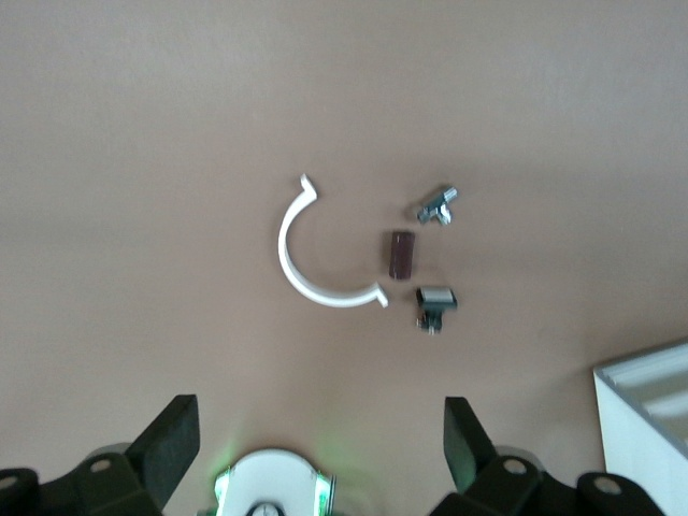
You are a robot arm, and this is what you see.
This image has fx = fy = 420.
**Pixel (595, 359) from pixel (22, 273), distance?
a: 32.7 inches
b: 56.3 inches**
a: 32.7 inches

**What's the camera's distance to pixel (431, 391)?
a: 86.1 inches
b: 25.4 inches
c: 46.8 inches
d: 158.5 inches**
b: 25.4 inches

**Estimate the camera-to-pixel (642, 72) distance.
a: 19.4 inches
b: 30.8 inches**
a: 19.4 inches

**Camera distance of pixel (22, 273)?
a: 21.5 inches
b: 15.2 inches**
a: 21.5 inches

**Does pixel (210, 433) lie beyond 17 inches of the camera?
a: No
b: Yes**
b: Yes

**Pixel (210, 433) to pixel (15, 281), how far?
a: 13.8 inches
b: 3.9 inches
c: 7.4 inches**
a: 13.8 inches

